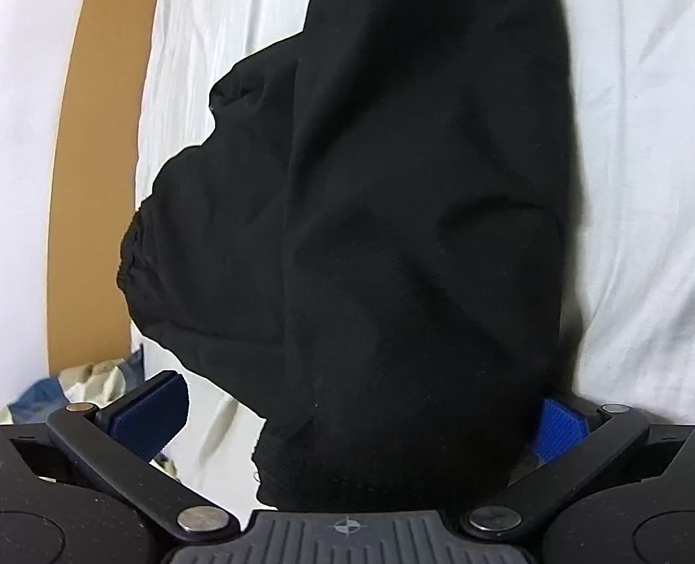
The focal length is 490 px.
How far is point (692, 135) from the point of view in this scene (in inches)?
4.14

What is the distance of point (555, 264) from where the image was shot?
133 mm

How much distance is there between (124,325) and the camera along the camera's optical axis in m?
1.16

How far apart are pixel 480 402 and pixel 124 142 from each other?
47.85 inches

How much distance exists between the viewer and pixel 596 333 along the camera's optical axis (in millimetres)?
132

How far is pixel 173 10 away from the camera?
2.944 feet

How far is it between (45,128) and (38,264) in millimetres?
341

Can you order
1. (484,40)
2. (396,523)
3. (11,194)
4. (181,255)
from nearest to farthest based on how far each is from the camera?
(396,523)
(484,40)
(181,255)
(11,194)

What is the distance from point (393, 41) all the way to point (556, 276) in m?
0.09

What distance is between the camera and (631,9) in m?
0.12

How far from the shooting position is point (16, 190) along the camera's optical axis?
998mm

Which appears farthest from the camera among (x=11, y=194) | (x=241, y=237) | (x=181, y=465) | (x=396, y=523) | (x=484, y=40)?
(x=11, y=194)

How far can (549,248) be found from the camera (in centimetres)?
13.4

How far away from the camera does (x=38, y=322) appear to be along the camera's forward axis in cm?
106.2

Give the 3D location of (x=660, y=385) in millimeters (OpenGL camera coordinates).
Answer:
(88, -30, -115)

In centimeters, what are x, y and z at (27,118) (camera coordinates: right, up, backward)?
(-80.3, 39.7, -98.3)

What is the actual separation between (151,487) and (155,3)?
1.37 meters

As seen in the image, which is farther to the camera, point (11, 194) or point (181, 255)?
point (11, 194)

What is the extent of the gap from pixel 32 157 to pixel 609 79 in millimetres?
1258

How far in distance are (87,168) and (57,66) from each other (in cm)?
28.9

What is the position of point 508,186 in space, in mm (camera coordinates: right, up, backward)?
(48, 28, -138)

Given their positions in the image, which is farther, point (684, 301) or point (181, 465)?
point (181, 465)

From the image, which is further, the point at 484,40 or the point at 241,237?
the point at 241,237
